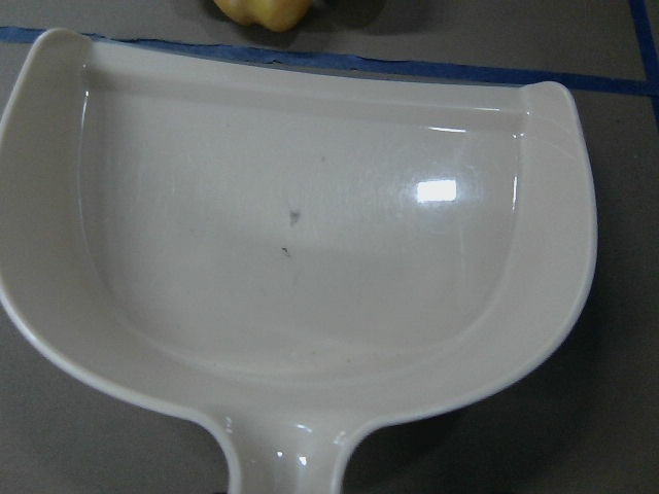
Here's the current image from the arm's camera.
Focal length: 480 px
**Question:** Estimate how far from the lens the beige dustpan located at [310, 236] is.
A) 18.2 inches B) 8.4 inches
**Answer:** B) 8.4 inches

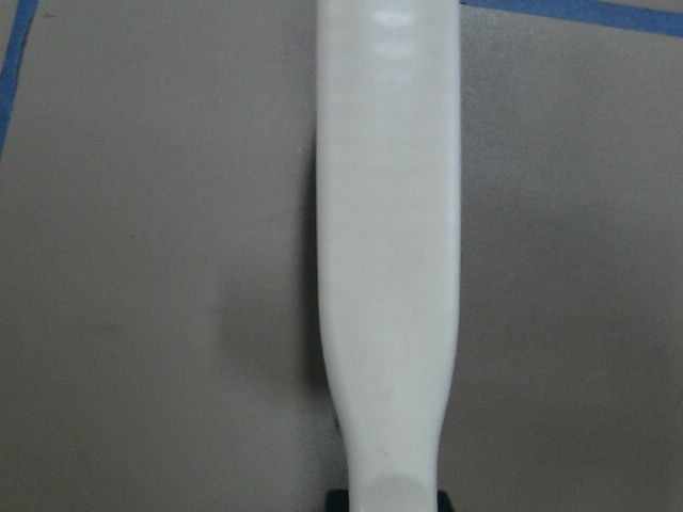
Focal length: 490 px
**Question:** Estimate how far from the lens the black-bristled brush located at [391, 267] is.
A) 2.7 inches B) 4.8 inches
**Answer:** B) 4.8 inches

